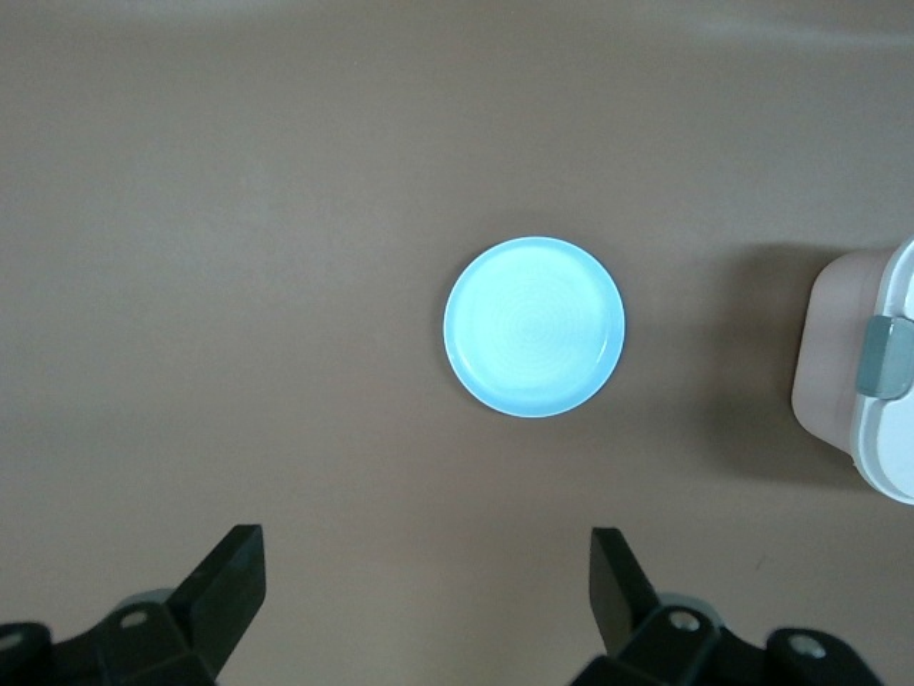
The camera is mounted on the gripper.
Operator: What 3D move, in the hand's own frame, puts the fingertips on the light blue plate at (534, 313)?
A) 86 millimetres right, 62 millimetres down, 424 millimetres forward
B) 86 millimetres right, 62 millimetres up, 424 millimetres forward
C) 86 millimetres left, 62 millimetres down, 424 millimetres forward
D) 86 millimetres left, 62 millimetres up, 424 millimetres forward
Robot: B
